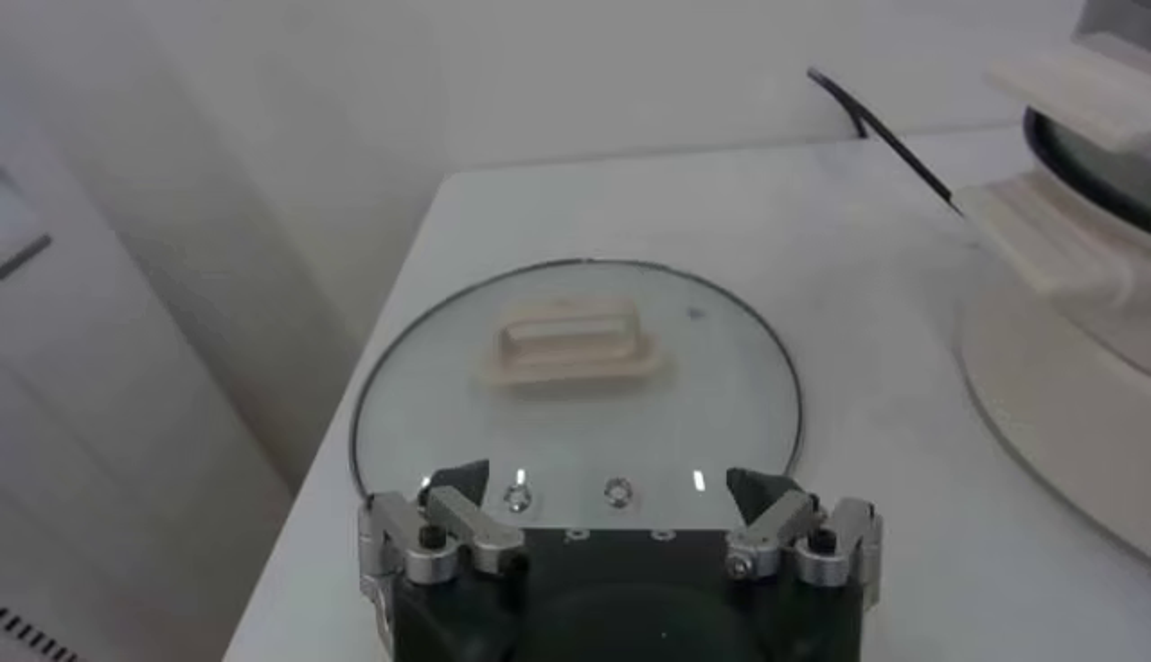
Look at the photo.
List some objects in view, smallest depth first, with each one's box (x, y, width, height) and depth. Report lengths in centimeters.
glass pot lid: [351, 261, 451, 268]; 36.1 cm
white cabinet: [0, 95, 290, 567]; 53.0 cm
black power cord: [807, 68, 155, 148]; 60.5 cm

